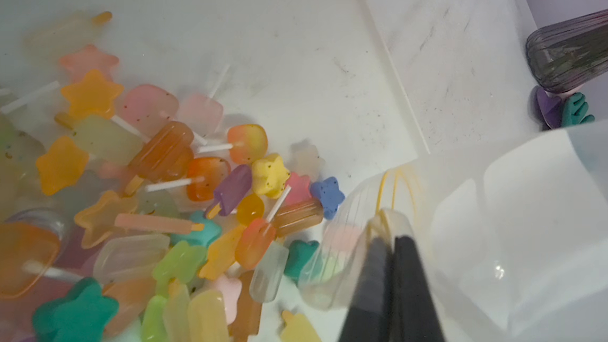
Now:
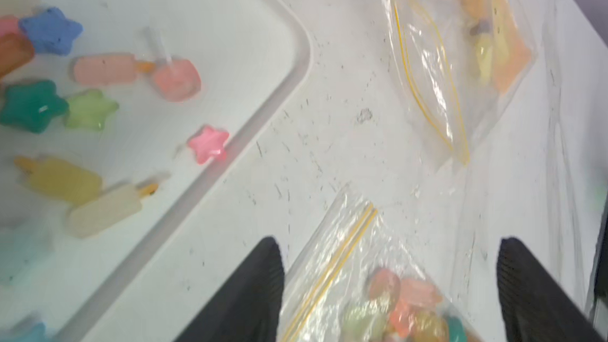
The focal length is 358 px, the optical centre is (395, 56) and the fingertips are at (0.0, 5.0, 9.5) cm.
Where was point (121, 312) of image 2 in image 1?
out of view
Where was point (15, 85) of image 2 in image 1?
[299, 240]
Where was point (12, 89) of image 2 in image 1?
[296, 243]
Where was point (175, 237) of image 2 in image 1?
out of view
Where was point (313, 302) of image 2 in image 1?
out of view
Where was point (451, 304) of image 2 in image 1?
out of view
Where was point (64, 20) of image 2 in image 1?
[339, 193]
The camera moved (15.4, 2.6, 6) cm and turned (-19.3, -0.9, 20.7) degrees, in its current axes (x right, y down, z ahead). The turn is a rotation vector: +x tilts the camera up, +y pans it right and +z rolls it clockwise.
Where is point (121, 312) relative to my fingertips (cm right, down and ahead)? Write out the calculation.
In image 1: out of view, so can't triangulate
Depth by eye ≈ 17.1 cm
Right of the camera ≈ -13.2 cm
Down from the camera ≈ 11.5 cm
Offset = (right, down, depth) - fingertips = (-13.2, 11.5, 17.1) - (0.0, 5.0, 9.5) = (-13.2, 6.5, 7.6) cm
Between the fingers? no
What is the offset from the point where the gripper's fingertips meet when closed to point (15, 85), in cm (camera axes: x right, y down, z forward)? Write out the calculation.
In image 1: (299, 240)
Lens distortion: small
Corrected for the turn = (299, 240) rotated by (19.3, 0.9, -20.7) degrees = (358, 125)
Parallax in x = 358 - 15 = 343 px
Pixels from centre = 358 - 395 = -37 px
Depth = (focal length * move right - pixels from centre * move ahead) / parallax = (358 * 15.4 - (-37) * 6) / 343 = (5513.2 - (-222)) / 343 = 5735.2 / 343 = 16.7 cm
Right of the camera = (x - centre x) * depth / focal length = (15 - 395) * 16.7 / 358 = -17.7 cm
Down from the camera = (y - centre y) * depth / focal length = (85 - 56) * 16.7 / 358 = 1.4 cm
Offset = (right, down, depth) - fingertips = (-17.7, 1.4, 16.7) - (0.0, 5.0, 9.5) = (-17.7, -3.6, 7.2) cm
Between the fingers? no
